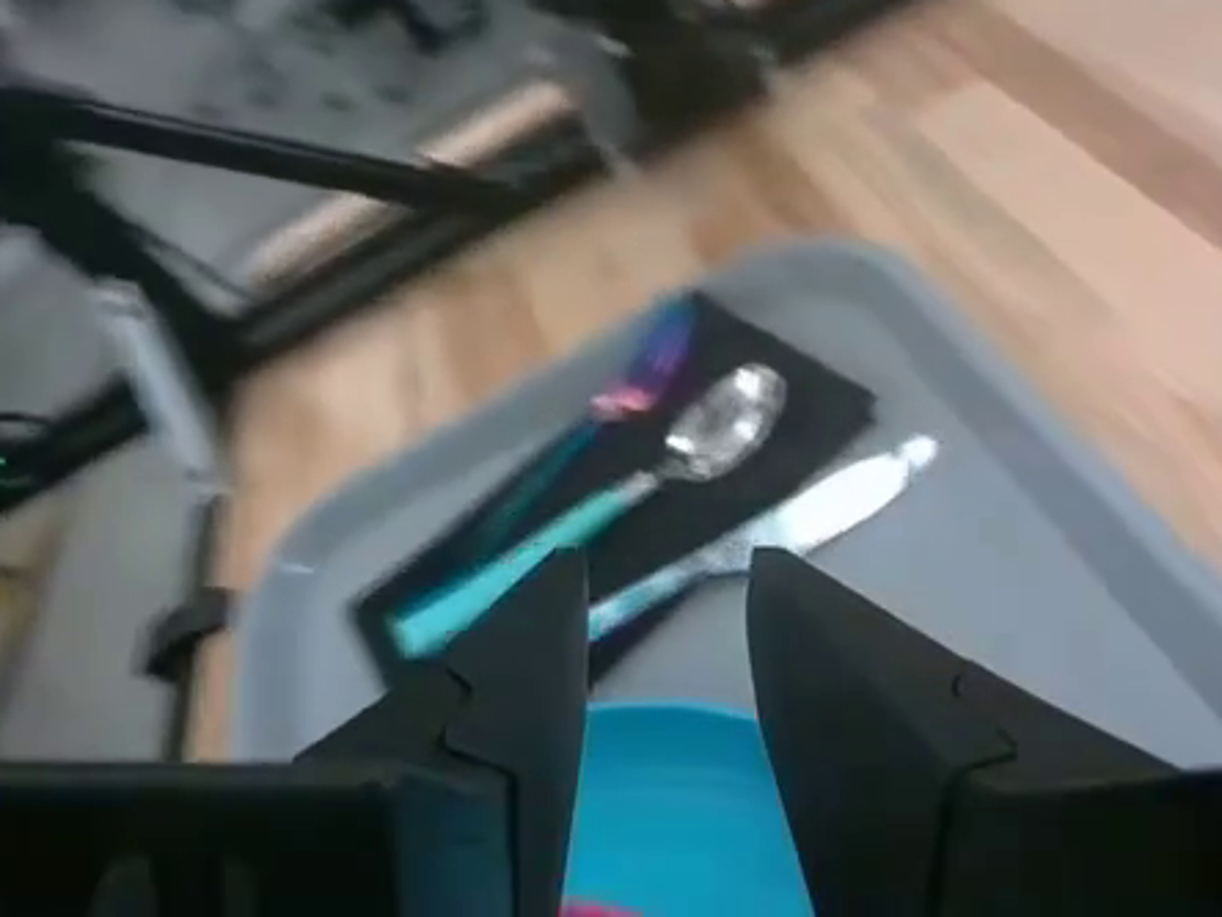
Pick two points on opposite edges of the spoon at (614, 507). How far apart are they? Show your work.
True span ~ 19.7 cm
Opposite edges: (413, 657), (784, 381)
Apparent span = sqrt((784 - 413)**2 + (657 - 381)**2) = 462 px
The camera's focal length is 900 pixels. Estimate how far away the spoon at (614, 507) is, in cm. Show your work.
Distance = focal length * true span / apparent span = 900 * 19.7 / 462 = 38.4 cm
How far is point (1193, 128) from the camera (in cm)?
39.0
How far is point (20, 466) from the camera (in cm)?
66.2
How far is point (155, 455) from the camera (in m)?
0.618
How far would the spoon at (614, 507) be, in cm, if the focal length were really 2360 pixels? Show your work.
Distance = focal length * true span / apparent span = 2360 * 19.7 / 462 = 100.6 cm
